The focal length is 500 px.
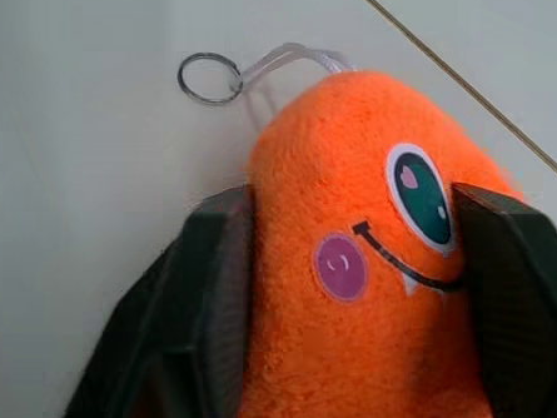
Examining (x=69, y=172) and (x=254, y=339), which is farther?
(x=69, y=172)

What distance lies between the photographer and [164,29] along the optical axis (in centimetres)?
13.6

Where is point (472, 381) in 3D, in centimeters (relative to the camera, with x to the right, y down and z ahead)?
(3.2, 2.8, 7.9)

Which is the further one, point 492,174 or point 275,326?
point 492,174

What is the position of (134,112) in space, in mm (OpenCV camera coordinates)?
(-34, -23, 121)

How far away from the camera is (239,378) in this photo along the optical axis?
75 millimetres

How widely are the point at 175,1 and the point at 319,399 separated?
0.117m

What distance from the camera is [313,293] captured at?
7.8 cm

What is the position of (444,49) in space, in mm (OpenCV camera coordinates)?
(61, -59, 175)

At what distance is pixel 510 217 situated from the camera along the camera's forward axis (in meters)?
0.073

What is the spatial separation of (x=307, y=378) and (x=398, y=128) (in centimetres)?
5.0

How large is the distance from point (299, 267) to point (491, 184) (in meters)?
0.053

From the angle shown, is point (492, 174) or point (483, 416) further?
point (492, 174)

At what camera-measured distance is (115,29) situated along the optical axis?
13.1 cm

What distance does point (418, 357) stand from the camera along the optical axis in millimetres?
78

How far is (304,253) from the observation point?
0.264 ft

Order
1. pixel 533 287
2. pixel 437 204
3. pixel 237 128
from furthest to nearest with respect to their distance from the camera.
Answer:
1. pixel 237 128
2. pixel 437 204
3. pixel 533 287

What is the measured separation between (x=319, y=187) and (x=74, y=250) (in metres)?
0.052

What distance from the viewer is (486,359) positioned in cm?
7.7

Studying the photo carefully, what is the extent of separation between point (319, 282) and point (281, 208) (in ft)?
0.050

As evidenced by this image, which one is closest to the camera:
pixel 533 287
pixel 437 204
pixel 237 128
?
pixel 533 287

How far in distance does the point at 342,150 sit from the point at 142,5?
0.276 feet

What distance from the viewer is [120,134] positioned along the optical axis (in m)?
0.117
